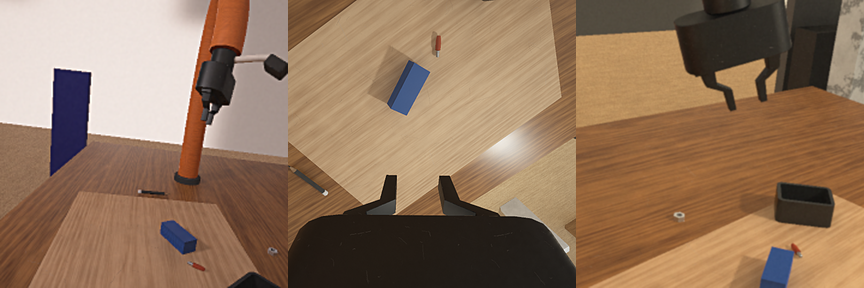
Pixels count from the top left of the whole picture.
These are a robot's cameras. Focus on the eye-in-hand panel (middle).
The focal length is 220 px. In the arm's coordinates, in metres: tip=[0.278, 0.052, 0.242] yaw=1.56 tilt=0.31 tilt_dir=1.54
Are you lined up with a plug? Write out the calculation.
Plug: at (438, 45)
Going straight down, the gripper lands at: (364, 90)
Gap right in the image ≈ 0.123 m
Gap up in the image ≈ 0.066 m
Image right, in the arm's axes = (cos(yaw), sin(yaw)) = (cos(1.56), sin(1.56)) = (0.011, 1.000)
Image up, in the arm's axes = (-sin(yaw), cos(yaw)) = (-1.000, 0.011)
Move = gap right × image right + gap up × image up = 0.123 × (0.011, 1.000) + 0.066 × (-1.000, 0.011) = (-0.065, 0.124) m
Goal = tip + move = (0.278, 0.052) + (-0.065, 0.124) = (0.213, 0.176) m
Length of the move = √((-0.065)² + 0.124²) = 0.140 m
Lined up (within 0.02 m)? 0.140 ≥ 0.02, so no
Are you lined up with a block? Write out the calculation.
Block: at (408, 87)
Going straight down, the gripper lands at: (364, 90)
Gap right in the image ≈ 0.066 m
Gap up in the image ≈ 0.006 m
Image right, in the arm's axes = (cos(yaw), sin(yaw)) = (cos(1.56), sin(1.56)) = (0.011, 1.000)
Image up, in the arm's axes = (-sin(yaw), cos(yaw)) = (-1.000, 0.011)
Move = gap right × image right + gap up × image up = 0.066 × (0.011, 1.000) + 0.006 × (-1.000, 0.011) = (-0.005, 0.066) m
Goal = tip + move = (0.278, 0.052) + (-0.005, 0.066) = (0.273, 0.118) m
Length of the move = √((-0.005)² + 0.066²) = 0.066 m
Lined up (within 0.02 m)? 0.066 ≥ 0.02, so no
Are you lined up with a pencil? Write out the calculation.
Pencil: at (309, 180)
Going straight down, the gripper lands at: (364, 90)
Gap right in the image ≈ -0.114 m
Gap up in the image ≈ -0.156 m
Image right, in the arm's axes = (cos(yaw), sin(yaw)) = (cos(1.56), sin(1.56)) = (0.011, 1.000)
Image up, in the arm's axes = (-sin(yaw), cos(yaw)) = (-1.000, 0.011)
Move = gap right × image right + gap up × image up = -0.114 × (0.011, 1.000) + (-0.156) × (-1.000, 0.011) = (0.155, -0.116) m
Goal = tip + move = (0.278, 0.052) + (0.155, -0.116) = (0.433, -0.064) m
Length of the move = √(0.155² + (-0.116)²) = 0.194 m
Lined up (within 0.02 m)? 0.194 ≥ 0.02, so no
